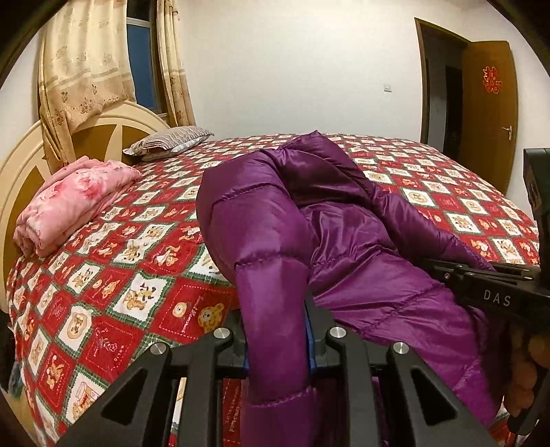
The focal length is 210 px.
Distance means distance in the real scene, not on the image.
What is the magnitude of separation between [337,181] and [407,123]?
2405 millimetres

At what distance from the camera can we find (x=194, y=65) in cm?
158.4

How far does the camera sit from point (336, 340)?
0.223ft

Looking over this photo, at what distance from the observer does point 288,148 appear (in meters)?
0.173

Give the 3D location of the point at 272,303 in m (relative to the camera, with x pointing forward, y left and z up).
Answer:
(0.082, 0.002, -0.026)

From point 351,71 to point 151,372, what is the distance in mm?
2392

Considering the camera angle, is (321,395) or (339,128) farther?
(339,128)

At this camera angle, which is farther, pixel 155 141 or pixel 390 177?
pixel 155 141

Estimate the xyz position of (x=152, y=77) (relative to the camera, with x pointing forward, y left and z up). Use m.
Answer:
(1.168, 1.055, 1.349)

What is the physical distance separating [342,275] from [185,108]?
6.514 ft

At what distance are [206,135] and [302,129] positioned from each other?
1039 millimetres

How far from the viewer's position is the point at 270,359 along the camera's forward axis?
2.86 inches

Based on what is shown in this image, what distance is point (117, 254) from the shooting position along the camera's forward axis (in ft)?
1.068

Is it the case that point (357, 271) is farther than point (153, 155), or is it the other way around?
point (153, 155)

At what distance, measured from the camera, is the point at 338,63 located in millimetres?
1508

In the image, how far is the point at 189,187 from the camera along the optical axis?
22.21 inches

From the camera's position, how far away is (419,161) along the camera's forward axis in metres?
0.689

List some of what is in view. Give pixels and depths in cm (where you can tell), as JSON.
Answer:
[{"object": "open wooden door", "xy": [488, 113]}, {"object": "folded pink blanket", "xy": [72, 203]}, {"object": "cream headboard", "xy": [21, 162]}, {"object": "striped pillow", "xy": [168, 143], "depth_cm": 103.2}]
